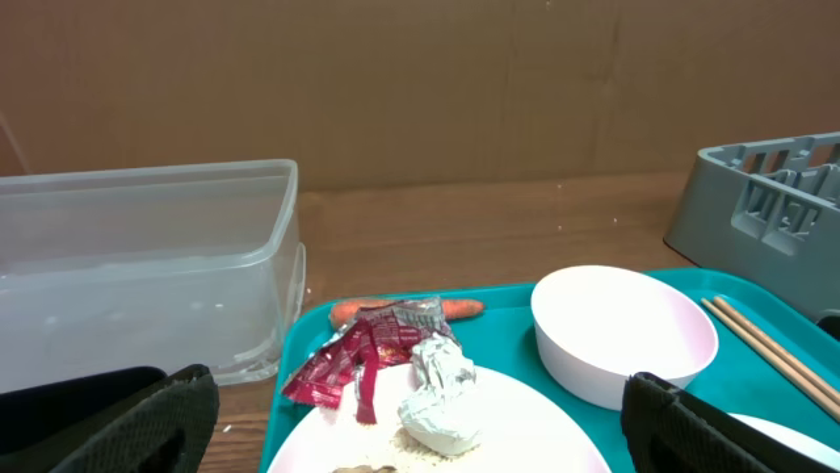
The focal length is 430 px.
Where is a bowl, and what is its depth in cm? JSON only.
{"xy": [620, 326], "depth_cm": 33.6}
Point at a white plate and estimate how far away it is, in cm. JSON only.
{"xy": [532, 431], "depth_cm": 25.7}
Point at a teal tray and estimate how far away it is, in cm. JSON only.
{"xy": [739, 385], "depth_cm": 29.5}
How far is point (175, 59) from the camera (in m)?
0.51
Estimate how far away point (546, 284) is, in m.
0.33
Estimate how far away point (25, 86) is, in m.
0.51
